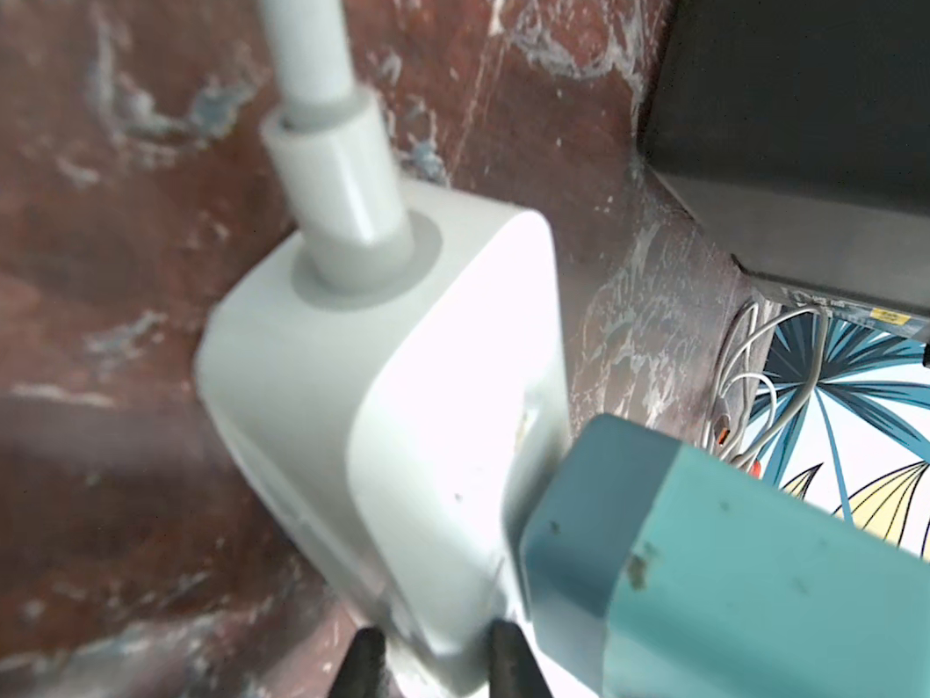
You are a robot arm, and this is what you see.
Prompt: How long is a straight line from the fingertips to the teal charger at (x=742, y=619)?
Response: About 4.8 cm.

